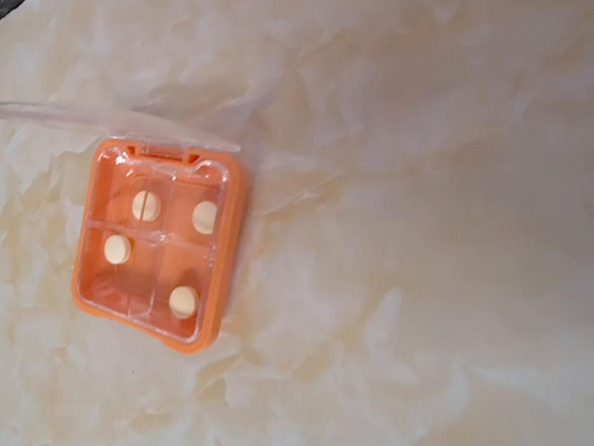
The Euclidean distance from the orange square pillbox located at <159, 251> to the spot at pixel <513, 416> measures 12.0 cm.
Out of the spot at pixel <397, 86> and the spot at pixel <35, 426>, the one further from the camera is the spot at pixel <35, 426>.
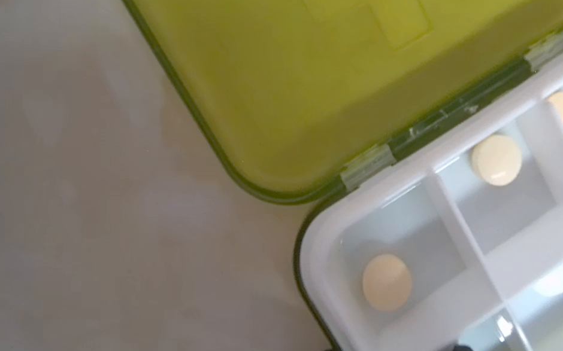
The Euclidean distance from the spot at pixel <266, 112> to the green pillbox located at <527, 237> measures 6.7 cm.
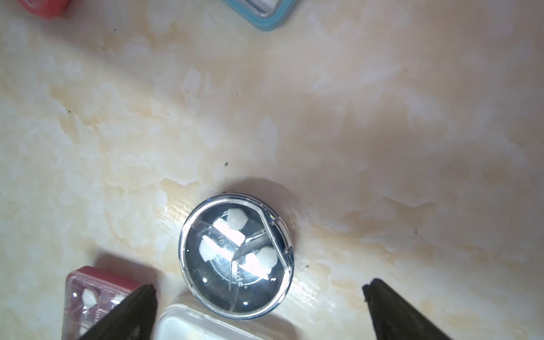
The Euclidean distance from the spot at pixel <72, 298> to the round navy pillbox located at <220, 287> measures 12.1 cm.
